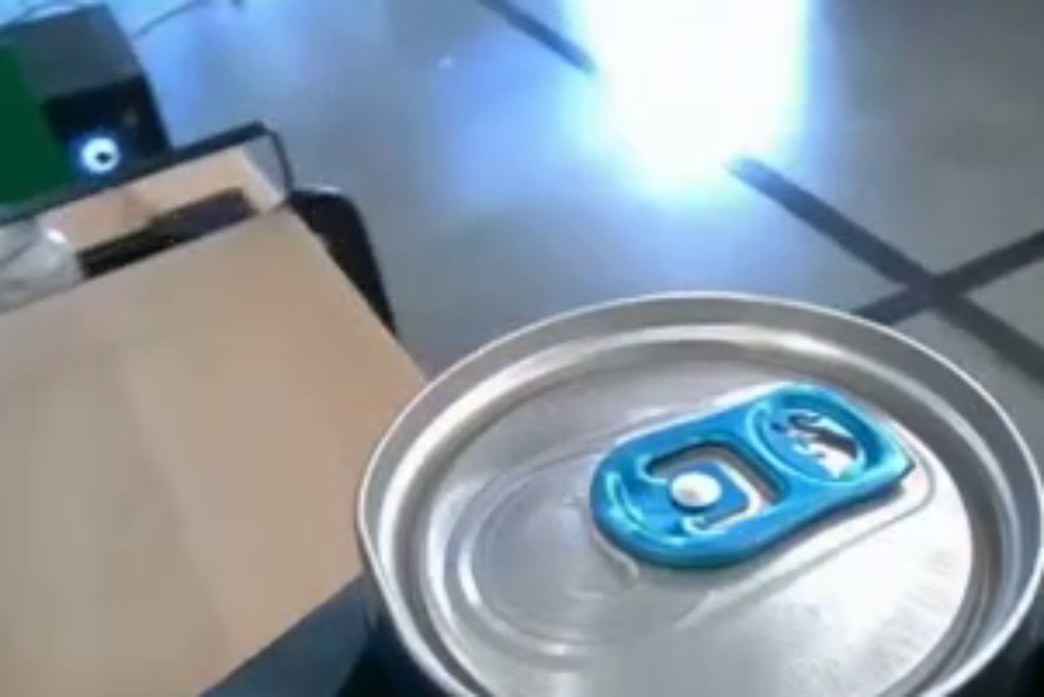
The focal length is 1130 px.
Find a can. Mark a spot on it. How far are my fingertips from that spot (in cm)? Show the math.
Where the fingertips would meet: at (720, 635), depth ~ 10.9 cm
Can: at (705, 514), depth ~ 8.5 cm
Forward = object depth - fingertip depth = 8.5 - 10.9 = -2.4 cm
Right of the fingertips ~ -0.3 cm
Down from the fingertips ~ -1.3 cm
Distance = sqrt(forward**2 + right**2 + down**2) = sqrt((-2.4)**2 + (-0.3)**2 + (-1.3)**2) = 2.7 cm
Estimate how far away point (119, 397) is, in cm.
33.6
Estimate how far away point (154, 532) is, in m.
0.290
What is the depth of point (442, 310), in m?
2.118
